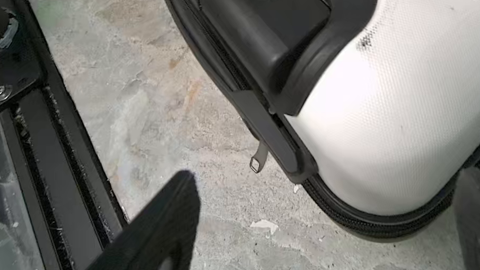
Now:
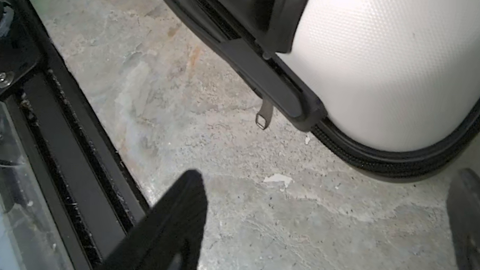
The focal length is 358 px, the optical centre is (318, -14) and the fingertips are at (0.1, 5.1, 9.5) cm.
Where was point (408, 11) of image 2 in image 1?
[400, 108]
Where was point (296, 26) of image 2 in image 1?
[306, 98]
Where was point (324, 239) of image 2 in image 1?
out of view
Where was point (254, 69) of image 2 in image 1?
[260, 121]
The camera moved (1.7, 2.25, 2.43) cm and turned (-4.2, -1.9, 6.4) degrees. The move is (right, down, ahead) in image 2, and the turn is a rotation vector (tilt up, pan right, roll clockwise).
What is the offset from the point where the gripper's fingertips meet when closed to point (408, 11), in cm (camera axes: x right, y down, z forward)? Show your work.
Same point in image 1: (400, 108)
Lens distortion: small, but non-square pixels can throw off triangulation
Estimated depth ≈ 12.9 cm
Right of the camera = (x - centre x) × depth / focal length = (408 - 318) × 12.9 / 358 = 3.2 cm
Down from the camera = (y - centre y) × depth / focal length = (11 - (-14)) × 12.9 / 358 = 0.9 cm
From the fingertips = (right, down, depth) - fingertips = (3.2, 0.9, 12.9) - (0.1, 5.1, 9.5) = (3.1, -4.2, 3.4) cm
Between the fingers? no
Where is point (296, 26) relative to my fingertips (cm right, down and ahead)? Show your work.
Same point in image 1: (306, 98)
Lens distortion: small, but non-square pixels can throw off triangulation
Estimated depth ≈ 14.5 cm
Right of the camera = (x - centre x) × depth / focal length = (296 - 318) × 14.5 / 358 = -0.9 cm
Down from the camera = (y - centre y) × depth / focal length = (26 - (-14)) × 14.5 / 358 = 1.6 cm
From the fingertips = (right, down, depth) - fingertips = (-0.9, 1.6, 14.5) - (0.1, 5.1, 9.5) = (-1.0, -3.5, 5.0) cm
Between the fingers? no
